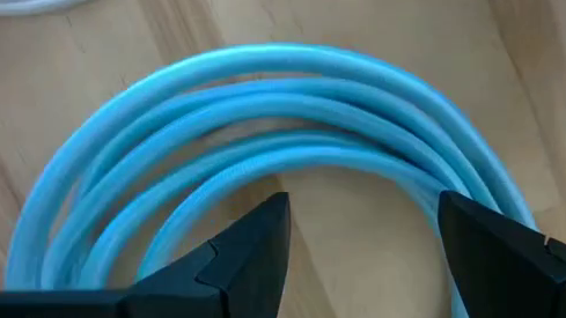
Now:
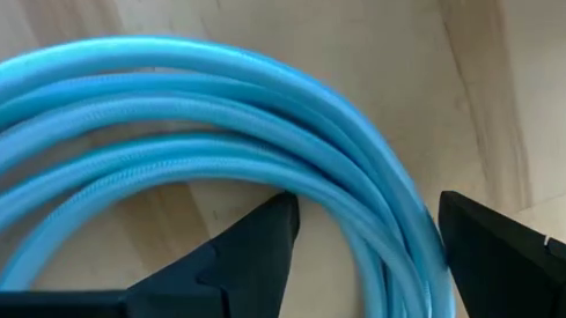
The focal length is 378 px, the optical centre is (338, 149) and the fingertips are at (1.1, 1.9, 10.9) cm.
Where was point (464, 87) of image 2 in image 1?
[524, 89]
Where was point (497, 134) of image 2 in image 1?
[557, 131]
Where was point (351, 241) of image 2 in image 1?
[434, 227]
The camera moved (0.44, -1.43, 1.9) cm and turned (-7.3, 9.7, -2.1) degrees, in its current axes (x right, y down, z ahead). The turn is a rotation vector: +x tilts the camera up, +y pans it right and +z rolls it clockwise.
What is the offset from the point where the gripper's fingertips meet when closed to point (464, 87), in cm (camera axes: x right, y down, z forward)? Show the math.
Match in image 1: (524, 89)
Lens distortion: small
Corrected for the turn = (524, 89) rotated by (7.3, -9.7, 2.1) degrees = (456, 49)
Parallax in y = 49 - 87 = -38 px
Pixels from centre = 49 - 149 = -100 px
Depth = (focal length * move down - pixels from centre * move ahead) / parallax = (378 * (-1.43) - (-100) * 1.9) / (-38) = (-540.54 - (-190)) / (-38) = -350.54 / (-38) = 9.2 cm
Right of the camera = (x - centre x) * depth / focal length = (464 - 338) * 9.2 / 378 = 3.1 cm
Down from the camera = (y - centre y) * depth / focal length = (87 - 149) * 9.2 / 378 = -1.5 cm
Offset = (right, down, depth) - fingertips = (3.1, -1.5, 9.2) - (1.1, 1.9, 10.9) = (2.0, -3.4, -1.7) cm
Would the fingertips close on that exact spot? no
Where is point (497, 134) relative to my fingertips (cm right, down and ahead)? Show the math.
Match in image 1: (557, 131)
Lens distortion: small
Corrected for the turn = (557, 131) rotated by (7.3, -9.7, 2.1) degrees = (482, 92)
Parallax in y = 92 - 134 = -42 px
Pixels from centre = 92 - 149 = -57 px
Depth = (focal length * move down - pixels from centre * move ahead) / parallax = (378 * (-1.43) - (-57) * 1.9) / (-42) = (-540.54 - (-108.3)) / (-42) = -432.24 / (-42) = 10.3 cm
Right of the camera = (x - centre x) * depth / focal length = (497 - 338) * 10.3 / 378 = 4.3 cm
Down from the camera = (y - centre y) * depth / focal length = (134 - 149) * 10.3 / 378 = -0.4 cm
Offset = (right, down, depth) - fingertips = (4.3, -0.4, 10.3) - (1.1, 1.9, 10.9) = (3.2, -2.3, -0.6) cm
Would the fingertips close on that exact spot? no
